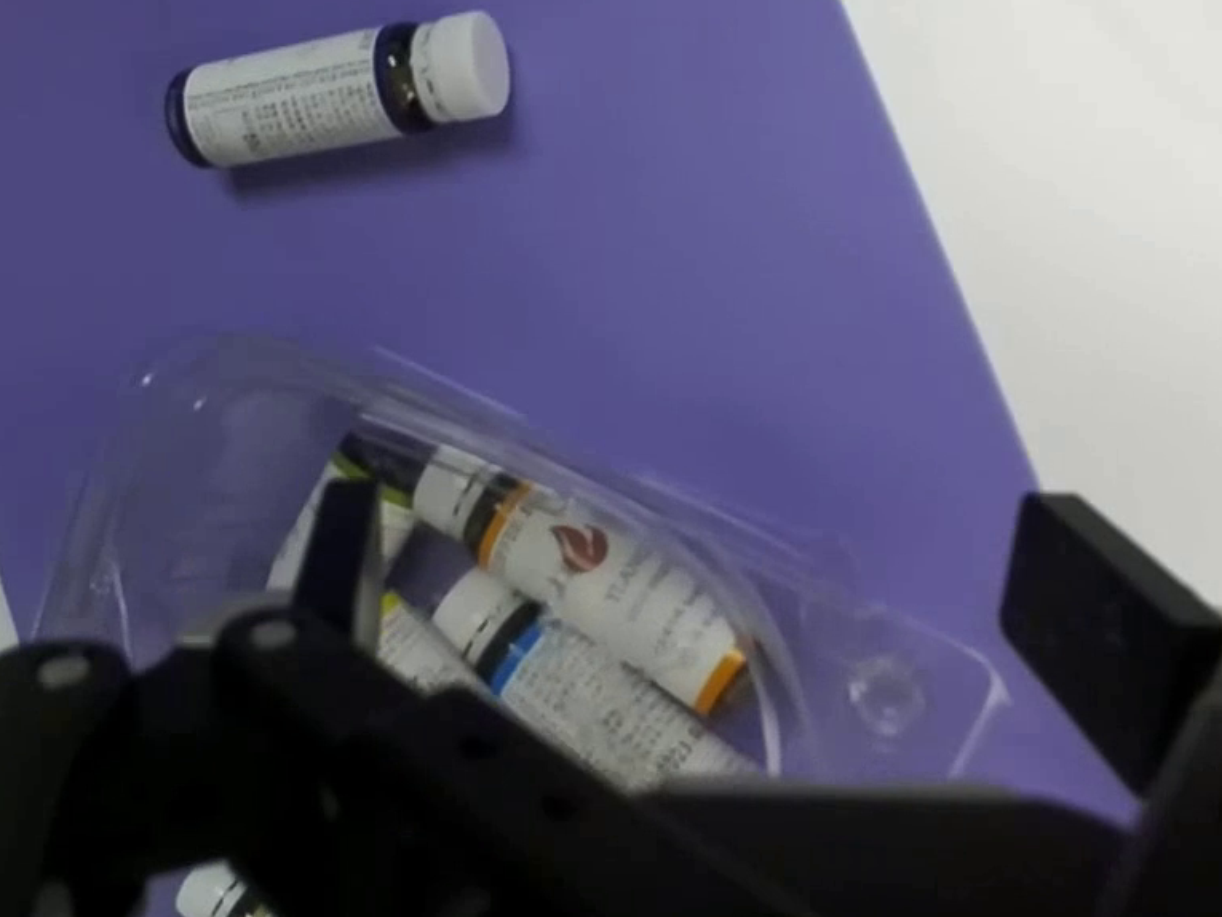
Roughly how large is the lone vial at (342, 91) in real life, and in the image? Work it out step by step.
Physical span ≈ 8.0 cm
Endpoints: (168, 123), (509, 61)
Span in pixels = √((509 − 168)² + (123 − 61)²) = 347 px
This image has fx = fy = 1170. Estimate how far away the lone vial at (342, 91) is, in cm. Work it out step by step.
Depth = focal length × physical span / span in pixels = 1170 × 8.0 / 347 = 27.0 cm
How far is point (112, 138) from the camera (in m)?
0.308
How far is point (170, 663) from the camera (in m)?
0.119
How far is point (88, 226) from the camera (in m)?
0.312
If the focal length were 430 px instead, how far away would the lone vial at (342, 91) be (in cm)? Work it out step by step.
Depth = focal length × physical span / span in pixels = 430 × 8.0 / 347 = 9.9 cm
